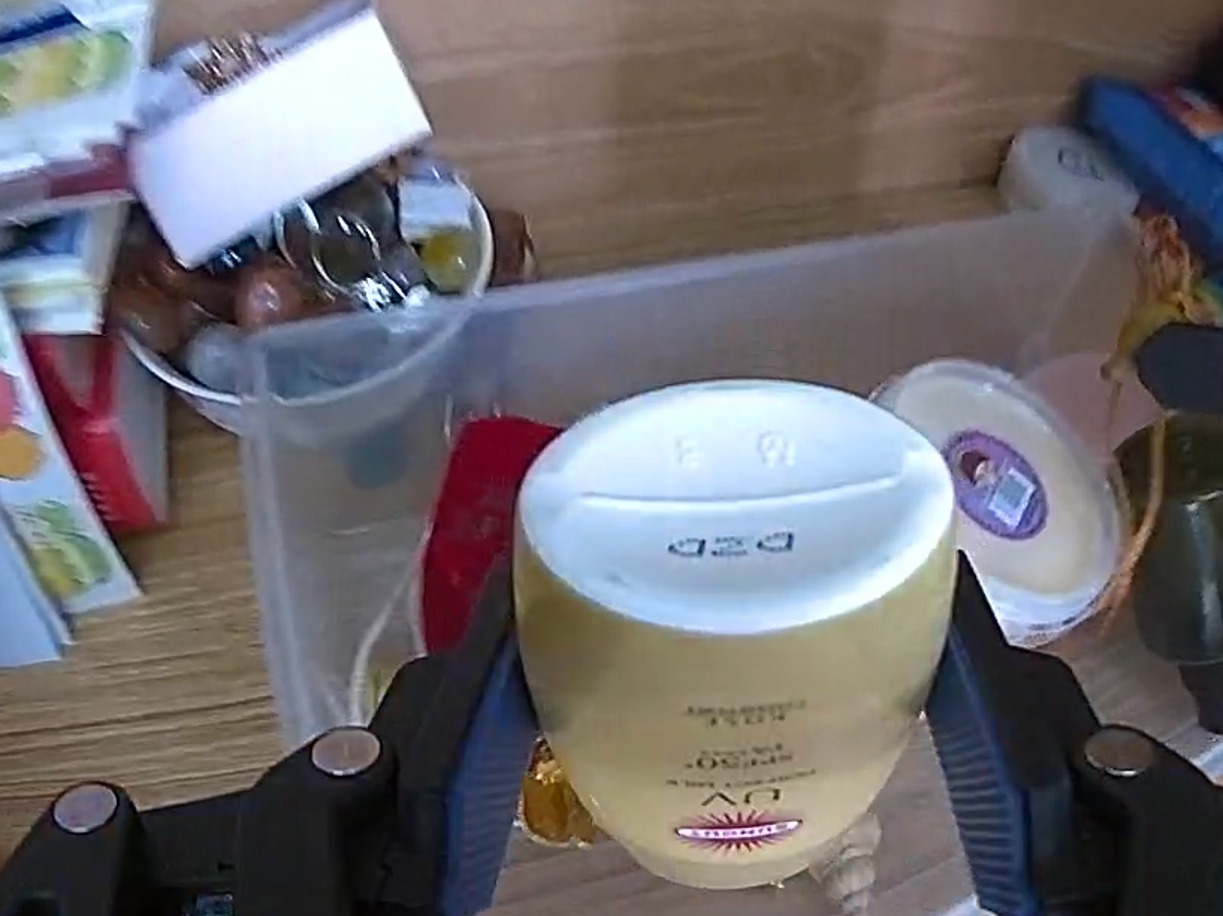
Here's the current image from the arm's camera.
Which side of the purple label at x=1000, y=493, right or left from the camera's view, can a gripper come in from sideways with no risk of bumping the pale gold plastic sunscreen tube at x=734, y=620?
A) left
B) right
B) right
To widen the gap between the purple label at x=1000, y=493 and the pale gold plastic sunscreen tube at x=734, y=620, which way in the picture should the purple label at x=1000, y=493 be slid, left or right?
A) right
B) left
A) right
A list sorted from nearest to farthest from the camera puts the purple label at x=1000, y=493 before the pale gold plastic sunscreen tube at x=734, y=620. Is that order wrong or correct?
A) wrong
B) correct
A) wrong
